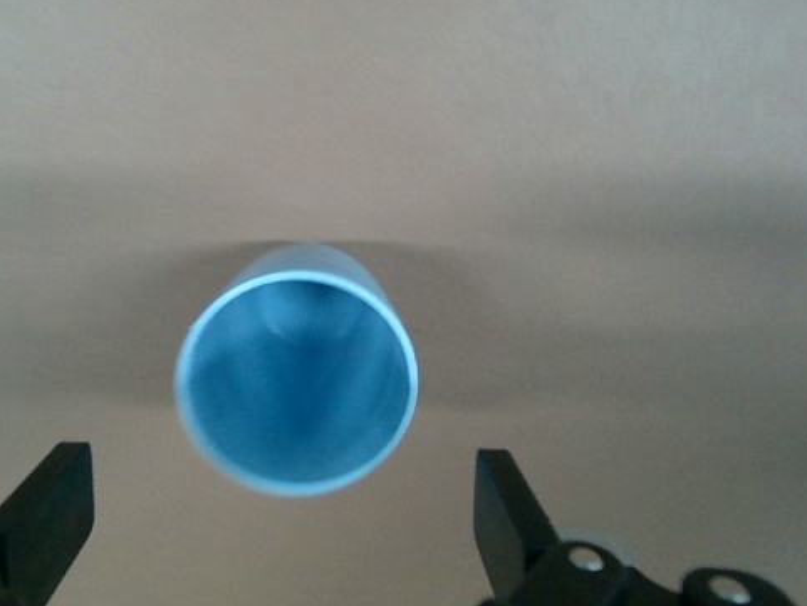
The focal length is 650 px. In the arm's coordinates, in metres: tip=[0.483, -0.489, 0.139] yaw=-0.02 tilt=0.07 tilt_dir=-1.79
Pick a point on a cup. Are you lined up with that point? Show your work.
Cup: pixel (296, 368)
Where the gripper would land: (308, 322)
Gap right in the image ≈ -0.006 m
Gap up in the image ≈ -0.016 m
Image right, in the arm's axes = (cos(yaw), sin(yaw)) = (cos(-0.02), sin(-0.02)) = (1.000, -0.020)
Image up, in the arm's axes = (-sin(yaw), cos(yaw)) = (0.020, 1.000)
Move = gap right * image right + gap up * image up = -0.006 * (1.000, -0.020) + (-0.016) * (0.020, 1.000) = (-0.006, -0.016) m
New position = tip + move = (0.483, -0.489) + (-0.006, -0.016) = (0.477, -0.505) m
Length of the move = sqrt((-0.006)^2 + (-0.016)^2) = 0.017 m
Lined up (within 0.02 m)? 0.017 < 0.02, so yes
